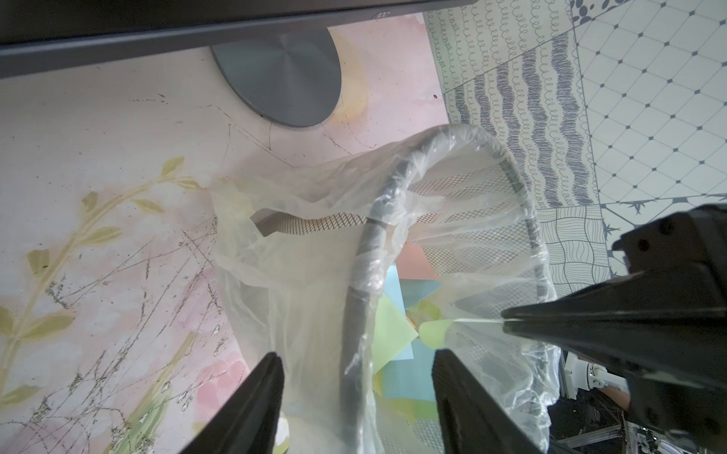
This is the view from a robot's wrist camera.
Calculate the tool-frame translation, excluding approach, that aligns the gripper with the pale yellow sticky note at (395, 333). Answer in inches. Shift 1.2 inches right and 3.5 inches down.
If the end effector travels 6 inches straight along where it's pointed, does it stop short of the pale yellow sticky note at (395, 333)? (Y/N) N
